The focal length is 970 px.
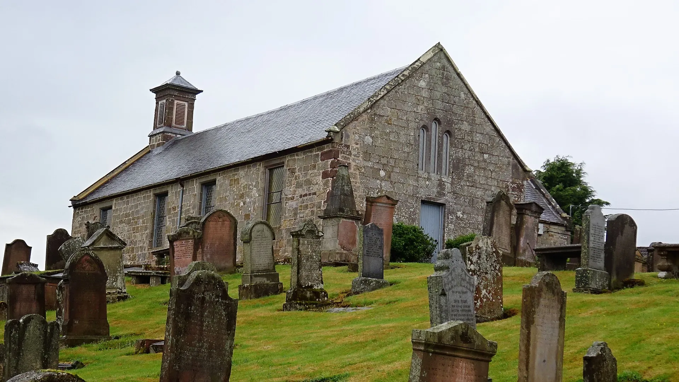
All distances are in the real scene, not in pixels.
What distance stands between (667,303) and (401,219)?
1665 cm

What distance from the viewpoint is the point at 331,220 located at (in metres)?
29.0

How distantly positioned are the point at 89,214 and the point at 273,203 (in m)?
13.9

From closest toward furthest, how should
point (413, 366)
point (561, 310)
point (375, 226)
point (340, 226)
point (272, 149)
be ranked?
point (413, 366) → point (561, 310) → point (375, 226) → point (340, 226) → point (272, 149)

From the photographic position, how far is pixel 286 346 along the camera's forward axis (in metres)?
16.5

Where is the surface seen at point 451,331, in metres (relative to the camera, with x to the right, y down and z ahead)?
(1.21, 1.51, 10.49)

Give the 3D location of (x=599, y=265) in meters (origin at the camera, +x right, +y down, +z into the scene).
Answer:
(4.87, 1.40, 18.27)

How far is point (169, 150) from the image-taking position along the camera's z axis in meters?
45.4

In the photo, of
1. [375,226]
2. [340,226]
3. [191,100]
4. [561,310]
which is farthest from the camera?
[191,100]

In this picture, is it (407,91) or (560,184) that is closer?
(407,91)

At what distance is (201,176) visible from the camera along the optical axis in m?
37.4

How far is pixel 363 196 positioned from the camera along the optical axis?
31469 millimetres

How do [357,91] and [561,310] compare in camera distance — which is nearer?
[561,310]

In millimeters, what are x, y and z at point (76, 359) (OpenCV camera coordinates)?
(-4630, 2970, 17141)

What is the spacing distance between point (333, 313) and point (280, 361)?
4.79 m

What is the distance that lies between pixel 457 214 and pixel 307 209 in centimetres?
542

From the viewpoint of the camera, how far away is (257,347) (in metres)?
16.8

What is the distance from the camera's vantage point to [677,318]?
14.4 m

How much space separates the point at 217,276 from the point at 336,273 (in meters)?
13.3

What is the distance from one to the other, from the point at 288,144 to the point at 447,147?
18.2ft

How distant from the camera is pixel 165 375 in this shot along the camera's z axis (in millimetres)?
11992

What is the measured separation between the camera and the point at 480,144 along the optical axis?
34812 millimetres

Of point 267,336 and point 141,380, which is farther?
point 267,336
